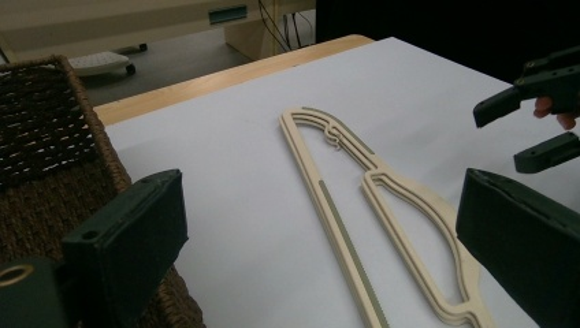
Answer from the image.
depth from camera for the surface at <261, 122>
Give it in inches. 16 in
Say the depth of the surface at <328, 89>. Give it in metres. 0.48 m
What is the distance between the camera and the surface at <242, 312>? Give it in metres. 0.23 m
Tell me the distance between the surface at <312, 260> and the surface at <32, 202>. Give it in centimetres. 28 cm
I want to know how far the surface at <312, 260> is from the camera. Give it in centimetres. 26 cm
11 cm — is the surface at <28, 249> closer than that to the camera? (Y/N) N
